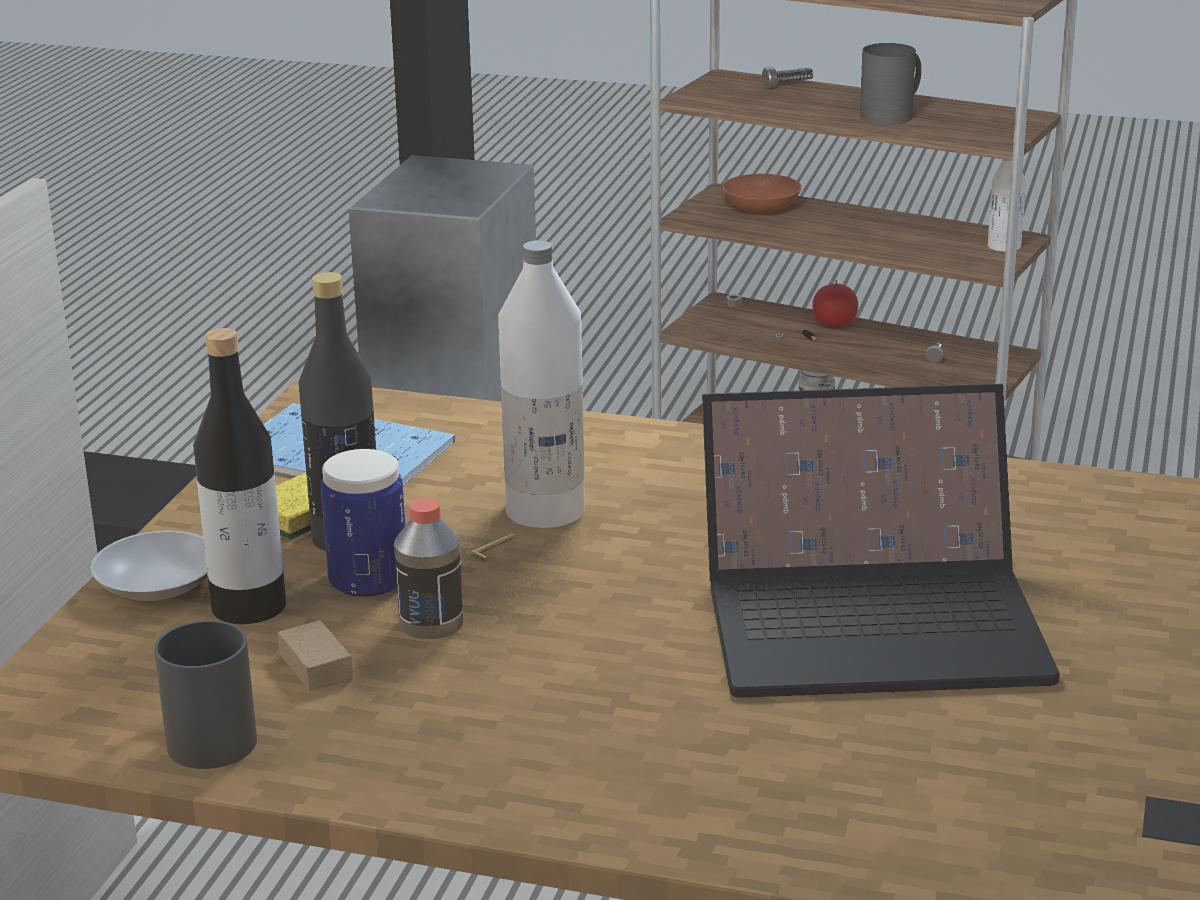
Estimate the distance from the camera to the jar at column 362, row 520. Give it in feet.
6.9
distance from camera to the spot at pixel column 928, row 671? Give it in feet.
6.5
is the bottle at column 332, row 395 more distant from the lens than the spot at pixel column 307, row 91
Reply YES or NO.
NO
What's the camera depth reading for the bowl at column 152, row 565? Give it in feet.
7.3
the box at column 315, row 655 further than 4 feet from cam
Reply YES or NO.
YES
Depth-wise, which is further back, the spot at pixel column 818, row 581 or the spot at pixel column 754, row 389?
spot at pixel column 754, row 389
I want the one farther from the camera, the spot at pixel column 147, row 710 or the spot at pixel column 163, row 882.
spot at pixel column 163, row 882
